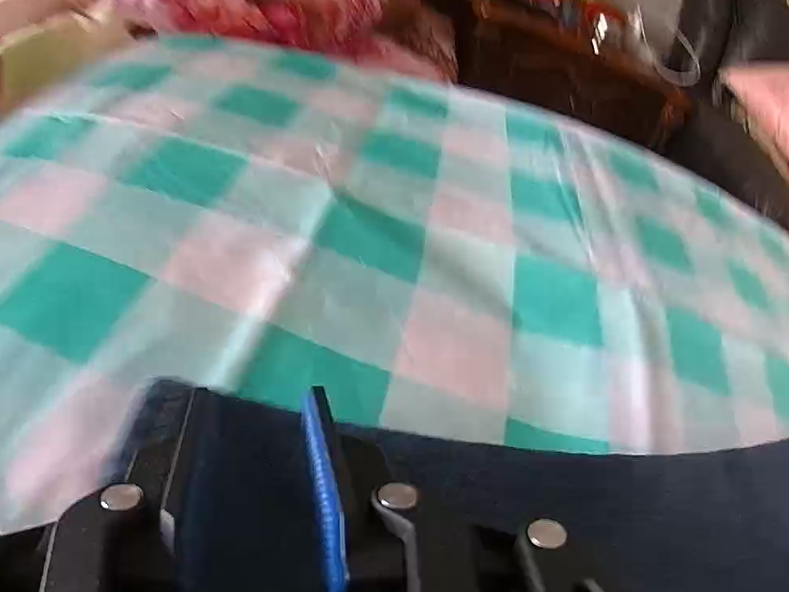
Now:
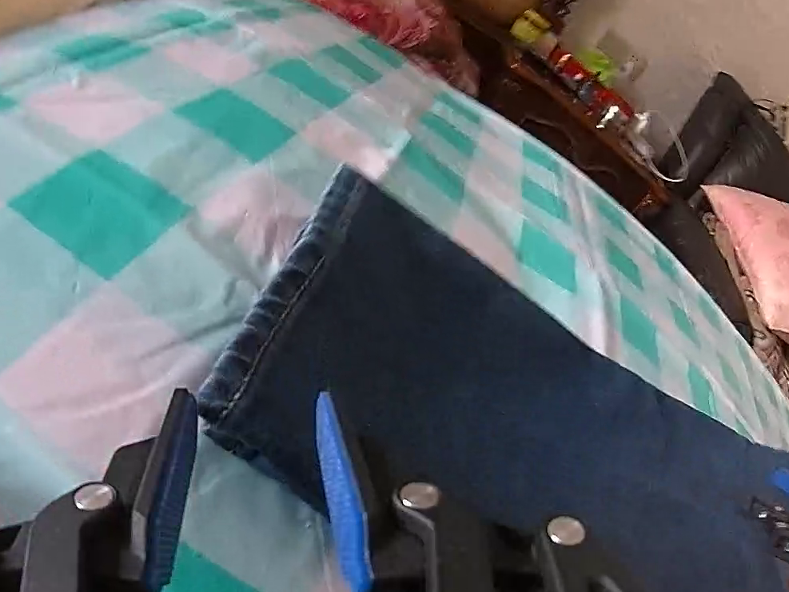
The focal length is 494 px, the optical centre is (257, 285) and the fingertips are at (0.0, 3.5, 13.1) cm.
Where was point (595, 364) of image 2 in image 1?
[633, 482]
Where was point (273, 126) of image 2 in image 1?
[118, 282]
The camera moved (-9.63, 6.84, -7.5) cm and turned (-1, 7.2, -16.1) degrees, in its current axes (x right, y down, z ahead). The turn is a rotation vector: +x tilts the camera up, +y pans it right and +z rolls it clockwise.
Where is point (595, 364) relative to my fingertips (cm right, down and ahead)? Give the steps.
In image 1: (633, 482)
Lens distortion: too large to triangulate
Depth ~ 24.5 cm
Right of the camera ~ 20.5 cm
Down from the camera ~ 4.8 cm
From the fingertips = (right, down, depth) - fingertips = (20.5, 4.8, 24.5) - (0.0, 3.5, 13.1) = (20.5, 1.3, 11.4) cm
Between the fingers? no
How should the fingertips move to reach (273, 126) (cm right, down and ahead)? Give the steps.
In image 1: (118, 282)
Lens distortion: small
Corrected for the turn = (118, 282) rotated by (1, -7.2, 16.1) degrees = (57, 224)
Shift in x = 57 - 273 = -216 px
Pixels from centre = 57 - 257 = -200 px
Depth = (focal length * move right - pixels from centre * move ahead) / shift = (494 * (-9.63) - (-200) * (-7.5)) / (-216) = (-4757.22 - 1500) / (-216) = -6257.22 / (-216) = 29.0 cm
Right of the camera ~ 1.0 cm
Down from the camera ~ -9.7 cm
From the fingertips = (right, down, depth) - fingertips = (1.0, -9.7, 29.0) - (0.0, 3.5, 13.1) = (1.0, -13.2, 15.9) cm
Between the fingers? no
